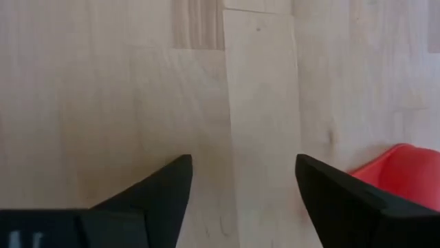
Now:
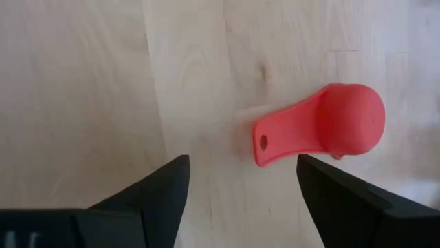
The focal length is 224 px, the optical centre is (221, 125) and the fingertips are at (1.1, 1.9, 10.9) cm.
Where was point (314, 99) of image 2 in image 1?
[381, 164]
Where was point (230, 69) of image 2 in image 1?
[300, 135]
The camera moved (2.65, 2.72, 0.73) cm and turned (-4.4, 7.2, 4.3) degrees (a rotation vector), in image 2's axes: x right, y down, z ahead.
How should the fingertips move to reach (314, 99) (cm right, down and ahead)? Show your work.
Match in image 1: (381, 164)
Lens distortion: small
With the camera's turn undone = (381, 164) rotated by (4.4, -7.2, -4.3) degrees = (342, 134)
Disparity in y = 134 - 99 = 35 px
Pixels from centre = 134 - 125 = 9 px
Depth = (focal length * move down - pixels from centre * move ahead) / disparity = (224 * 2.72 - 9 * 0.73) / 35 = (609.28 - 6.57) / 35 = 602.71 / 35 = 17.2 cm
Right of the camera = (x - centre x) * depth / focal length = (314 - 221) * 17.2 / 224 = 7.1 cm
Down from the camera = (y - centre y) * depth / focal length = (99 - 125) * 17.2 / 224 = -2.0 cm
From the fingertips = (right, down, depth) - fingertips = (7.1, -2.0, 17.2) - (1.1, 1.9, 10.9) = (6.0, -3.9, 6.3) cm
Would the fingertips close on that exact spot? no
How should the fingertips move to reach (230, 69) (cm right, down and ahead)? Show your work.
Match in image 1: (300, 135)
Lens distortion: small
With the camera's turn undone = (300, 135) rotated by (4.4, -7.2, -4.3) degrees = (269, 113)
Disparity in y = 113 - 69 = 44 px
Pixels from centre = 113 - 125 = -12 px
Depth = (focal length * move down - pixels from centre * move ahead) / disparity = (224 * 2.72 - (-12) * 0.73) / 44 = (609.28 - (-8.76)) / 44 = 618.04 / 44 = 14.0 cm
Right of the camera = (x - centre x) * depth / focal length = (230 - 221) * 14.0 / 224 = 0.6 cm
Down from the camera = (y - centre y) * depth / focal length = (69 - 125) * 14.0 / 224 = -3.5 cm
From the fingertips = (right, down, depth) - fingertips = (0.6, -3.5, 14.0) - (1.1, 1.9, 10.9) = (-0.5, -5.4, 3.1) cm
Would the fingertips close on that exact spot? no
